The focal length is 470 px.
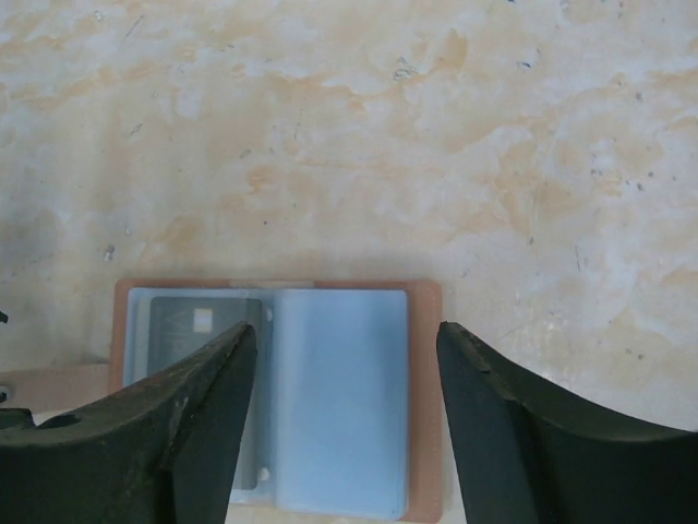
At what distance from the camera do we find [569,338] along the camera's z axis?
0.679 feet

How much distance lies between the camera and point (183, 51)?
0.247m

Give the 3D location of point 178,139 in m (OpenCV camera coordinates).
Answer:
(-0.087, -0.062, 0.242)

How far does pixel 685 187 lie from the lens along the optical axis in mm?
207

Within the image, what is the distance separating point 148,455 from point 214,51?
22.3cm

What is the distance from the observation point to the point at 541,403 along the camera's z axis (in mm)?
82

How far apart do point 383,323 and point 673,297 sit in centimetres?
12.9

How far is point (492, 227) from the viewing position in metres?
0.216

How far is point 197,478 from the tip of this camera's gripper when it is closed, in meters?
0.066

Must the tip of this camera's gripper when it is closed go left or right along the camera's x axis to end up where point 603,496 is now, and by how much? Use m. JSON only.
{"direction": "right", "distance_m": 0.030}

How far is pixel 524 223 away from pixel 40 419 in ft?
0.812

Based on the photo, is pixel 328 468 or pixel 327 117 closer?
pixel 328 468

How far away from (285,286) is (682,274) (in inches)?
7.07

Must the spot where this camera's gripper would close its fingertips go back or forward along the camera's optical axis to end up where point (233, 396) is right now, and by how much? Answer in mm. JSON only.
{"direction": "back", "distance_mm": 27}

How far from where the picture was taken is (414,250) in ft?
0.722

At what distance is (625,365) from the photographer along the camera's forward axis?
20.3cm

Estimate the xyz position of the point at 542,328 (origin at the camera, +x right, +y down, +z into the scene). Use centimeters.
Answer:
(8.7, 3.0, 20.9)

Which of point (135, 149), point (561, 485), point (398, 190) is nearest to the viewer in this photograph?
point (561, 485)

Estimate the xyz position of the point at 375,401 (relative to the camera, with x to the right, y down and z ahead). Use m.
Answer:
(0.012, 0.060, 0.204)

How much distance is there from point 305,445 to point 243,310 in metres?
0.066

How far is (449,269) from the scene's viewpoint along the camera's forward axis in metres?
0.217

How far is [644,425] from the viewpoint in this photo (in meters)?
0.072

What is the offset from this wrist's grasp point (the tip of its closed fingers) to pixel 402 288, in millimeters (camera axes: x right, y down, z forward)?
(25, -9, 70)

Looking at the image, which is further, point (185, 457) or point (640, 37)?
point (640, 37)

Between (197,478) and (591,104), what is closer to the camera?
(197,478)

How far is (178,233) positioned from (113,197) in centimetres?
4.1

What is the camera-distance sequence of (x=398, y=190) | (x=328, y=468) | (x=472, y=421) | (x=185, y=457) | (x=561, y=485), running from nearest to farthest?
1. (x=561, y=485)
2. (x=185, y=457)
3. (x=472, y=421)
4. (x=328, y=468)
5. (x=398, y=190)
